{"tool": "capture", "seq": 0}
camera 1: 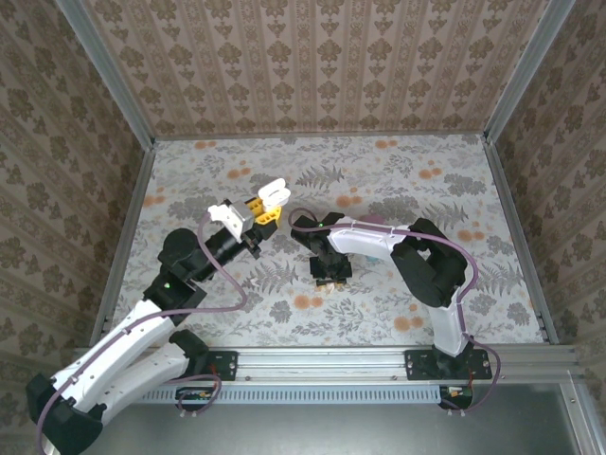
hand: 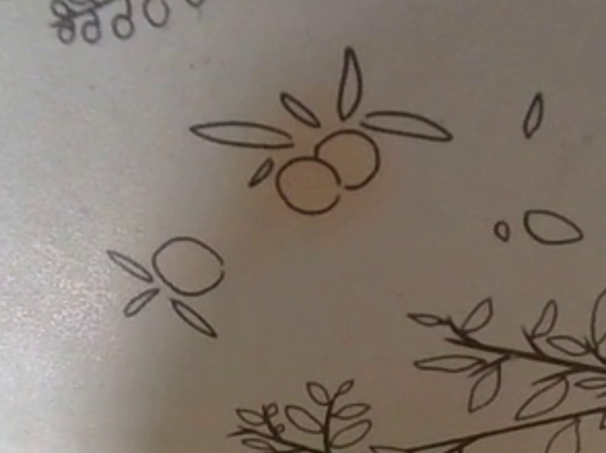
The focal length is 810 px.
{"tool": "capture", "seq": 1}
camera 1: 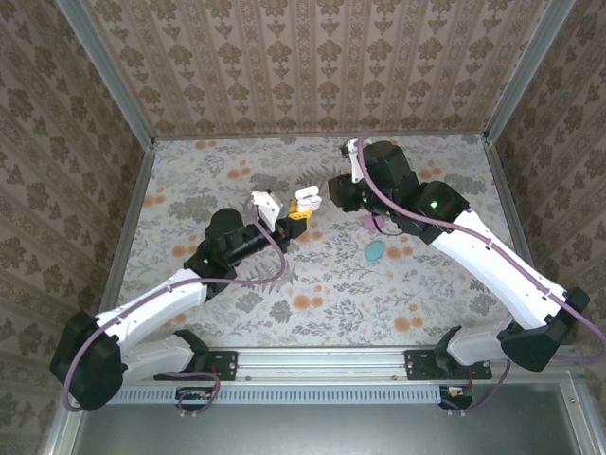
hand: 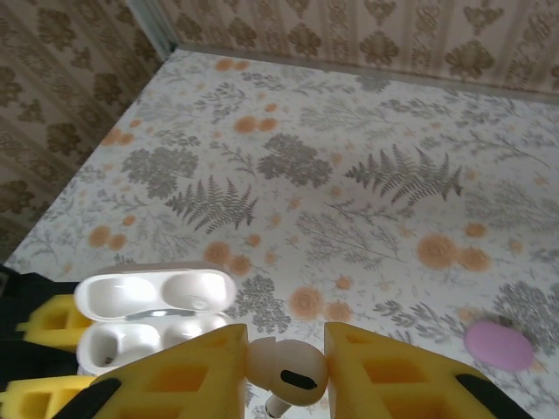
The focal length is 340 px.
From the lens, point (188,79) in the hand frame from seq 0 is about 64 mm away.
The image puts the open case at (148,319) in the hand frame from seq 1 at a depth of 137 mm.
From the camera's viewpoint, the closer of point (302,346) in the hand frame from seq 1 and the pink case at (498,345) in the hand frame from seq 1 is point (302,346) in the hand frame from seq 1.
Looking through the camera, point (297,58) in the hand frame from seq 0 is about 63 mm away.
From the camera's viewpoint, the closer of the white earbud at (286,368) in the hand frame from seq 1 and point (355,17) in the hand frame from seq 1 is the white earbud at (286,368) in the hand frame from seq 1.
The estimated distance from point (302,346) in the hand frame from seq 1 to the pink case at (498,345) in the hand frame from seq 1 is 336 mm.
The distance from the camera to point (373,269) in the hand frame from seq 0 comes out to 69 mm.
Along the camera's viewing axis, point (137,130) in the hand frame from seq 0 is 66 mm out.
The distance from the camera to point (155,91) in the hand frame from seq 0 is 65 mm.
